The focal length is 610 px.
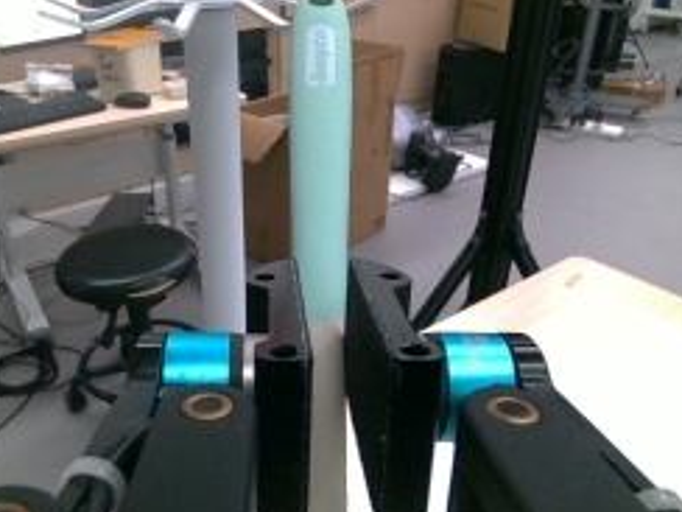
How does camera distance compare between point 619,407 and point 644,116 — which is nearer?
point 619,407

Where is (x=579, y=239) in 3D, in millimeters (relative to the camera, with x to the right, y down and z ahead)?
(931, -62, 2538)

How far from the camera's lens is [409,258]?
2.35 metres

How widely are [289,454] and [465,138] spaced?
140.59 inches

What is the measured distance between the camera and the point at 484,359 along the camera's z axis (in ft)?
0.28

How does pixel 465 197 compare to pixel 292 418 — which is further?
pixel 465 197

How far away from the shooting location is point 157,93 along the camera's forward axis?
174.4cm

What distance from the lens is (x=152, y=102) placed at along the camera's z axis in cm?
167.9

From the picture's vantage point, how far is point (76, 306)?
1.93 m

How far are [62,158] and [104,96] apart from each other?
1.119 ft

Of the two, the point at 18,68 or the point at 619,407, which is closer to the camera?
the point at 619,407

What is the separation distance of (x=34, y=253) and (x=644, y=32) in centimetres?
517.6

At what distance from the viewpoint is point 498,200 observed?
177.8cm

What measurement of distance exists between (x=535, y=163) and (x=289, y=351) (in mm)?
3367

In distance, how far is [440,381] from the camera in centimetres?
8.1

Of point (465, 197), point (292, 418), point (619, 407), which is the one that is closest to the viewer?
point (292, 418)

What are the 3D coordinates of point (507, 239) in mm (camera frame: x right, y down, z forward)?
(464, -45, 1802)

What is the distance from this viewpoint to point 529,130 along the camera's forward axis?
1710 millimetres

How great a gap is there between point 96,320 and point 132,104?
0.70m

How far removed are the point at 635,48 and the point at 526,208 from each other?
2822 millimetres

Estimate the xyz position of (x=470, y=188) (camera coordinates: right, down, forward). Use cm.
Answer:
(59.3, -31.0, 295.1)

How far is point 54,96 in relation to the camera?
5.387ft

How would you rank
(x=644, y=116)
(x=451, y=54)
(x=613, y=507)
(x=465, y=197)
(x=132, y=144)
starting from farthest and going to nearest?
(x=644, y=116) → (x=451, y=54) → (x=465, y=197) → (x=132, y=144) → (x=613, y=507)
